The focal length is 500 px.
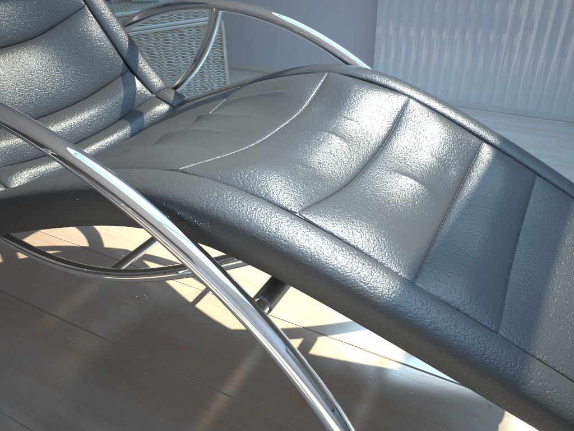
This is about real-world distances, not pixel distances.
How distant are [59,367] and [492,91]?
214 centimetres

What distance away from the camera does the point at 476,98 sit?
241 cm

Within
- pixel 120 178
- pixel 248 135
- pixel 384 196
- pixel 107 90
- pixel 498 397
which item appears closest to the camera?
pixel 498 397

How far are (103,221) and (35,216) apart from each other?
18 centimetres

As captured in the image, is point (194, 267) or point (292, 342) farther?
point (292, 342)

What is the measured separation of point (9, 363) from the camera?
1146mm

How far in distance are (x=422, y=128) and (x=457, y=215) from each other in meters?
0.23

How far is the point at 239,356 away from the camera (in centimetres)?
114

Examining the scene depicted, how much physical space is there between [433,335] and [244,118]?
616 millimetres

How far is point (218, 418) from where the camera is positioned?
3.31ft

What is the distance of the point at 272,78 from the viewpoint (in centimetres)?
124

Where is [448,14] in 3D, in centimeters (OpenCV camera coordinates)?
(74, -92, 228)

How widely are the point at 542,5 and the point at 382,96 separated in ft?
4.91

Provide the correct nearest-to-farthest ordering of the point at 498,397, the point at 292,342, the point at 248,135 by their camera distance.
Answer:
the point at 498,397, the point at 248,135, the point at 292,342

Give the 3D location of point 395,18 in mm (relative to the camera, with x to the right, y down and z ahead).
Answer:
(525, -954, 2406)

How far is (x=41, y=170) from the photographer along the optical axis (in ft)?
3.66

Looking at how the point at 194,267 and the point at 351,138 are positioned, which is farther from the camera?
the point at 351,138

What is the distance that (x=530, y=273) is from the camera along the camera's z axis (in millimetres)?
793

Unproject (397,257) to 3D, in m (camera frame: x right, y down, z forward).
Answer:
(0.15, 0.06, 0.69)

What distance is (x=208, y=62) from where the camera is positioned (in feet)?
7.84

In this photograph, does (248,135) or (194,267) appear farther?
(248,135)

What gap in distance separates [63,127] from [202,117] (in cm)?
40

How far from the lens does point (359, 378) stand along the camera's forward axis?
1.08 m
